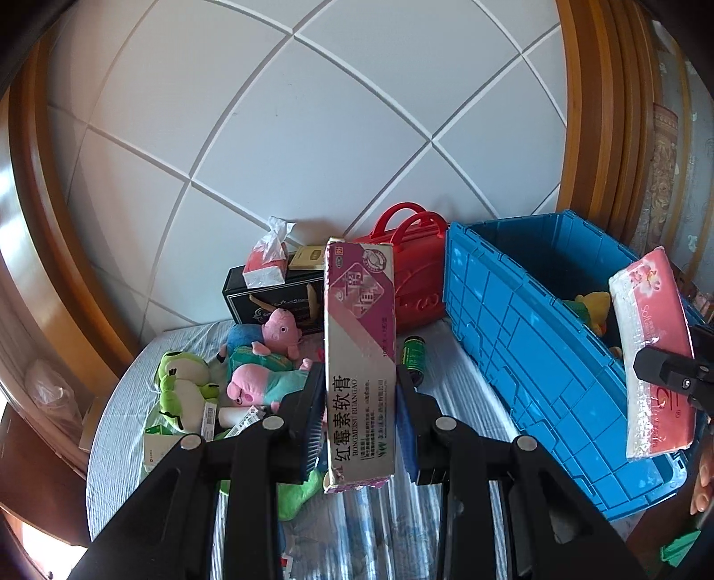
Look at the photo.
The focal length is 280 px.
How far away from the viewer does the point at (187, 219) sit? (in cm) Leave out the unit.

58.9

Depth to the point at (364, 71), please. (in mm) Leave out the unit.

448

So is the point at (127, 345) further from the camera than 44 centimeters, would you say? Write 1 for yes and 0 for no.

1

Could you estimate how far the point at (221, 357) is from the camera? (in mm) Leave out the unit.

623

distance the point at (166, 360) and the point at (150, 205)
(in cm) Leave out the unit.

40.2

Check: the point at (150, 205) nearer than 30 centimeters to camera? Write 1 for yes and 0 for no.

0

